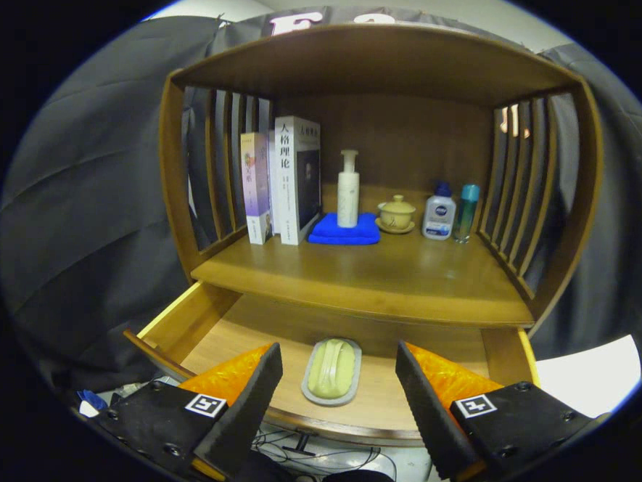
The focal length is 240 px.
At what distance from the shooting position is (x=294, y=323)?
1.261 ft

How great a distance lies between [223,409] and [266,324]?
33.9 centimetres

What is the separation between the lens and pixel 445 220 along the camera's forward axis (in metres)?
0.437

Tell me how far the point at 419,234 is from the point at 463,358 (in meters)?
0.312

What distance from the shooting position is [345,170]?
1.517 ft

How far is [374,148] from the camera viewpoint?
0.505 meters

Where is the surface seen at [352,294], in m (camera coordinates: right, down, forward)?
(0.041, 0.080, 0.303)

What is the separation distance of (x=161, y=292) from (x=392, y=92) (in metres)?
1.045

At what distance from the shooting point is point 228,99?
0.358 metres

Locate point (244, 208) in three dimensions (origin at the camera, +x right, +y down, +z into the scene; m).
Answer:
(-0.166, -0.080, 0.489)

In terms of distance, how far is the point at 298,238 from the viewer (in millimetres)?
449

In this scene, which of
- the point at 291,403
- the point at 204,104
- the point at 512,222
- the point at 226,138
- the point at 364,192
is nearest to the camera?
the point at 291,403

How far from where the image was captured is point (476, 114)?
381 mm

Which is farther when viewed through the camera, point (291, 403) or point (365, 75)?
point (365, 75)

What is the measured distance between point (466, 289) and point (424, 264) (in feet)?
0.307

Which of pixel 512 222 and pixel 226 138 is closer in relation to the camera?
pixel 512 222

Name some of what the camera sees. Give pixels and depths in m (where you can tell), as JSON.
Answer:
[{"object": "lidded teacup", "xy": [396, 213], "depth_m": 0.458}, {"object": "blue cloth", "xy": [344, 231], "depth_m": 0.448}, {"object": "countertop stand books", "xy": [281, 178], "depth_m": 0.400}, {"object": "small clear bottle", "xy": [464, 219]}, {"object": "white pump bottle", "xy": [348, 189], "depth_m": 0.464}, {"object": "grey oval dish", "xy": [307, 386], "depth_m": 0.252}]

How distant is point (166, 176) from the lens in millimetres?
288
